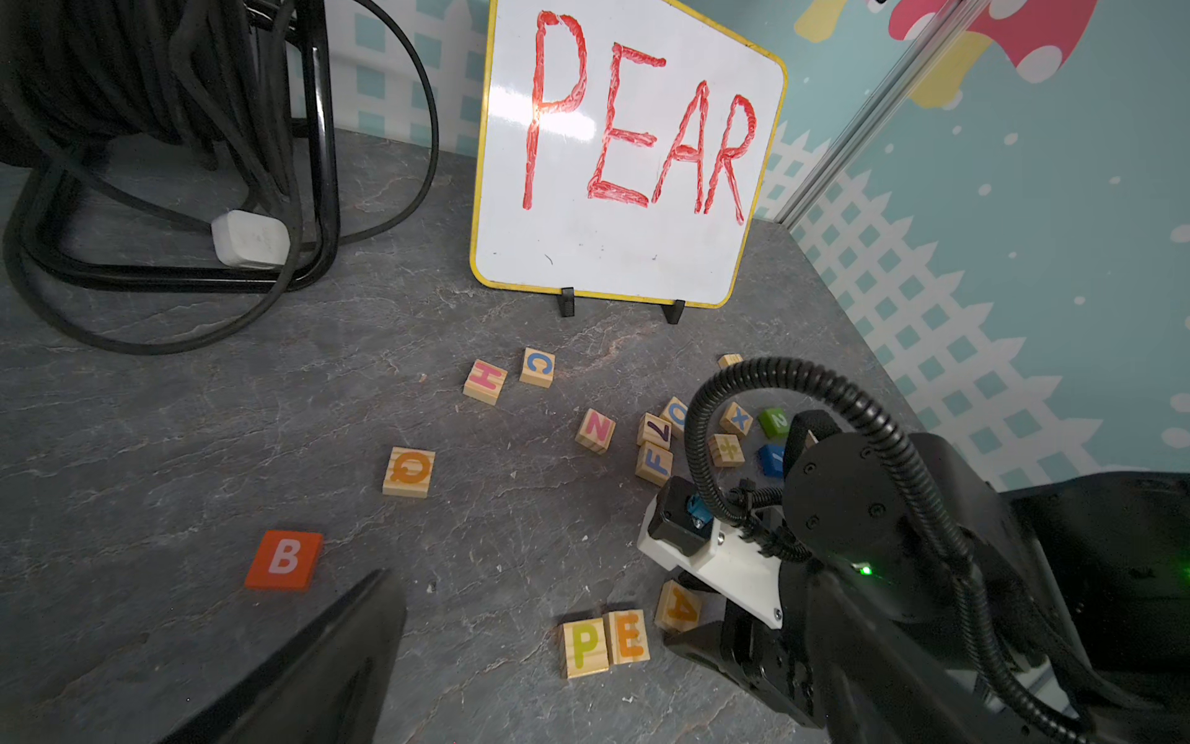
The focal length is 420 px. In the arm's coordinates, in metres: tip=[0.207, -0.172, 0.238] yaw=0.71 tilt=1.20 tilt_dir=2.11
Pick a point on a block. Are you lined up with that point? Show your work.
Block: at (287, 553)
Going straight down, the gripper lands at: (455, 682)
Error right in the picture: about -0.112 m
Error up in the picture: about 0.055 m
Picture right, in the arm's axes = (cos(yaw), sin(yaw)) = (cos(0.71), sin(0.71)) = (0.758, 0.652)
Picture up, in the arm's axes = (-sin(yaw), cos(yaw)) = (-0.652, 0.758)
Move = error right * picture right + error up * picture up = -0.112 * (0.758, 0.652) + 0.055 * (-0.652, 0.758) = (-0.121, -0.031) m
Target = tip + move = (0.207, -0.172) + (-0.121, -0.031) = (0.086, -0.203) m
Distance to move = sqrt((-0.121)^2 + (-0.031)^2) = 0.125 m
Lined up (within 0.02 m)? 0.125 >= 0.02, so no
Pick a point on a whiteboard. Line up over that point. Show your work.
Whiteboard: at (580, 230)
Going straight down, the gripper lands at: (455, 682)
Error right in the picture: about 0.041 m
Error up in the picture: about 0.359 m
Picture right, in the arm's axes = (cos(yaw), sin(yaw)) = (cos(0.71), sin(0.71)) = (0.758, 0.652)
Picture up, in the arm's axes = (-sin(yaw), cos(yaw)) = (-0.652, 0.758)
Move = error right * picture right + error up * picture up = 0.041 * (0.758, 0.652) + 0.359 * (-0.652, 0.758) = (-0.203, 0.299) m
Target = tip + move = (0.207, -0.172) + (-0.203, 0.299) = (0.004, 0.127) m
Distance to move = sqrt((-0.203)^2 + 0.299^2) = 0.361 m
Lined up to begin with (within 0.02 m)? 0.361 >= 0.02, so no
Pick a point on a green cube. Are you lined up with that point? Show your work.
Green cube: at (775, 422)
Going straight down, the gripper lands at: (455, 682)
Error right in the picture: about 0.312 m
Error up in the picture: about 0.238 m
Picture right, in the arm's axes = (cos(yaw), sin(yaw)) = (cos(0.71), sin(0.71)) = (0.758, 0.652)
Picture up, in the arm's axes = (-sin(yaw), cos(yaw)) = (-0.652, 0.758)
Move = error right * picture right + error up * picture up = 0.312 * (0.758, 0.652) + 0.238 * (-0.652, 0.758) = (0.081, 0.384) m
Target = tip + move = (0.207, -0.172) + (0.081, 0.384) = (0.288, 0.212) m
Distance to move = sqrt(0.081^2 + 0.384^2) = 0.392 m
Lined up (within 0.02 m)? 0.392 >= 0.02, so no
